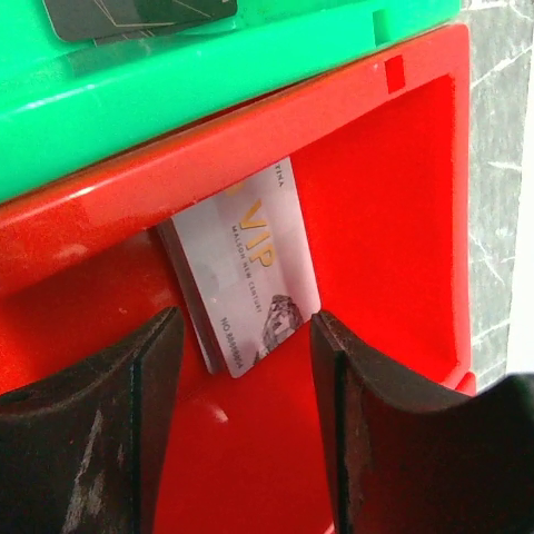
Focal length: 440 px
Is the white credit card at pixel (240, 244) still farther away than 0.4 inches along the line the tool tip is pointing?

yep

